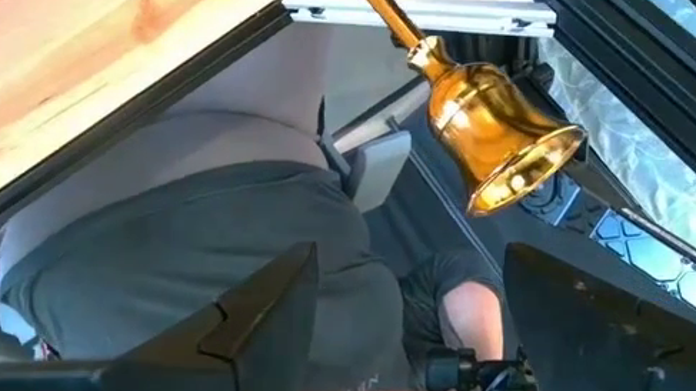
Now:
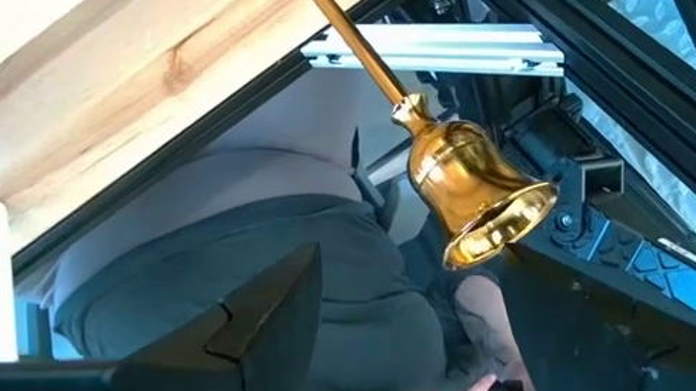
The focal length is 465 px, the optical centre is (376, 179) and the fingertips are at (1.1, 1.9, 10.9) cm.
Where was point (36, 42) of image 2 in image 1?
out of view
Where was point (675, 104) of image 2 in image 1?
[668, 66]
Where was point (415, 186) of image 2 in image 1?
[436, 133]
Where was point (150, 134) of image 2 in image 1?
[117, 86]
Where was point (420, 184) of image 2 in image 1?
[442, 131]
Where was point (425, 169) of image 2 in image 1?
[447, 114]
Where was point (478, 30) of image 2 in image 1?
out of view
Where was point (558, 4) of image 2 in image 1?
out of view
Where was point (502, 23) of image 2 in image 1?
out of view
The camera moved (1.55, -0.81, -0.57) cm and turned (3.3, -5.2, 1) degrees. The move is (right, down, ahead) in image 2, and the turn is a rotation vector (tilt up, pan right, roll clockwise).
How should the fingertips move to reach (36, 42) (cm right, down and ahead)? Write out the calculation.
Match in image 1: out of view, so can't triangulate
Estimated depth ≈ 21.5 cm
Right of the camera ≈ -16.0 cm
Down from the camera ≈ -6.5 cm
From the fingertips = (right, down, depth) − fingertips = (-16.0, -6.5, 21.5) − (1.1, 1.9, 10.9) = (-17.1, -8.4, 10.6) cm
If I closed now, would that point be between the fingertips? no
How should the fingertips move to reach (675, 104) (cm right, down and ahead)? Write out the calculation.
Match in image 1: (668, 66)
Lens distortion: small
Without the rotation = (668, 66) rotated by (-3.3, 5.2, -1) degrees = (724, 82)
Parallax in x = 724 − 675 = 49 px
Pixels from centre = 724 − 376 = 348 px
Depth = (focal length × move right − pixels from centre × move ahead) ÷ parallax = (465 × 1.55 − 348 × (-0.57)) ÷ 49 = (720.75 − (-198.36)) ÷ 49 = 919.11 ÷ 49 = 18.8 cm
Right of the camera = (x − centre x) × depth ÷ focal length = (675 − 376) × 18.8 ÷ 465 = 12.1 cm
Down from the camera = (y − centre y) × depth ÷ focal length = (104 − 179) × 18.8 ÷ 465 = -3.0 cm
From the fingertips = (right, down, depth) − fingertips = (12.1, -3.0, 18.8) − (1.1, 1.9, 10.9) = (11.0, -4.9, 7.9) cm
If I closed now, would that point be between the fingertips? no
